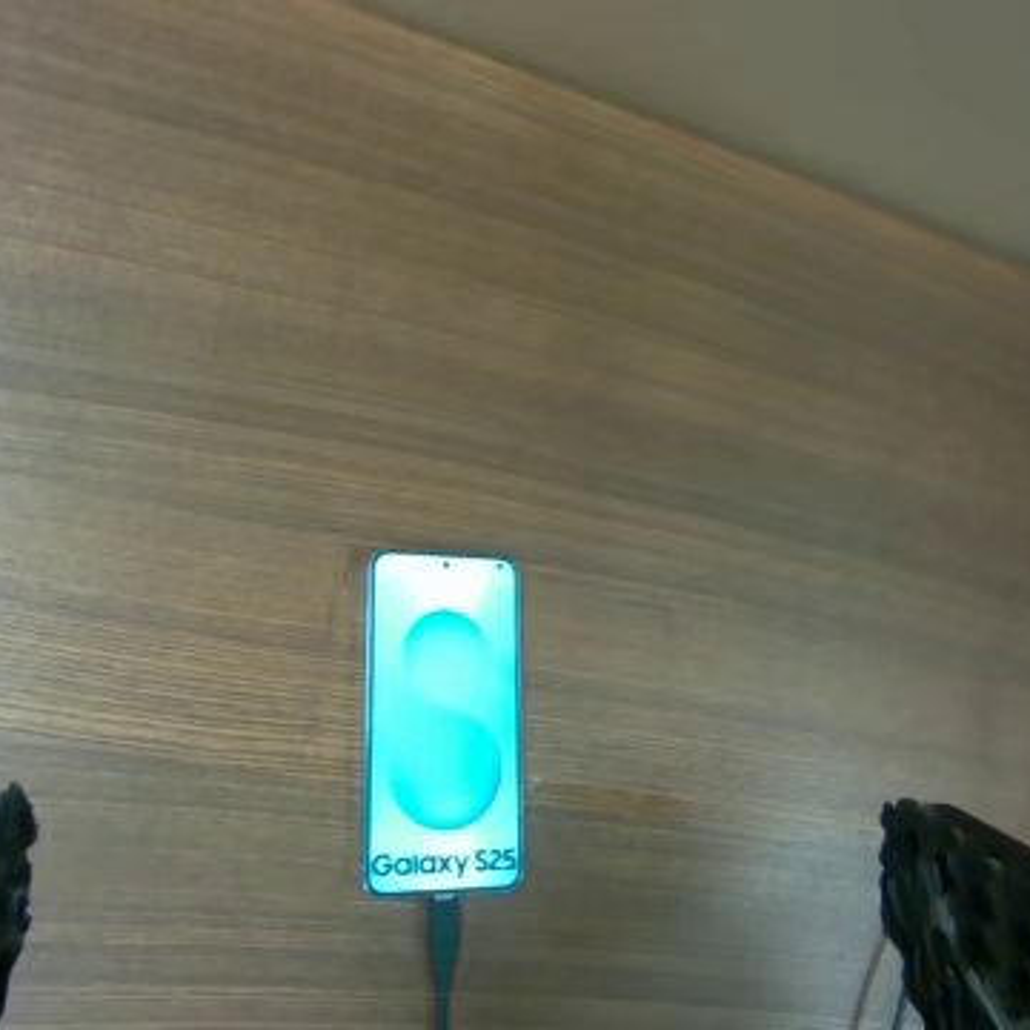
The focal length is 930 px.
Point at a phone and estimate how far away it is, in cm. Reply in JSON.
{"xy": [447, 742], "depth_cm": 40.5}
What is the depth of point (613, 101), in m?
0.520
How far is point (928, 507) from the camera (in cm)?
53.4
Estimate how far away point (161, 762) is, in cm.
36.8
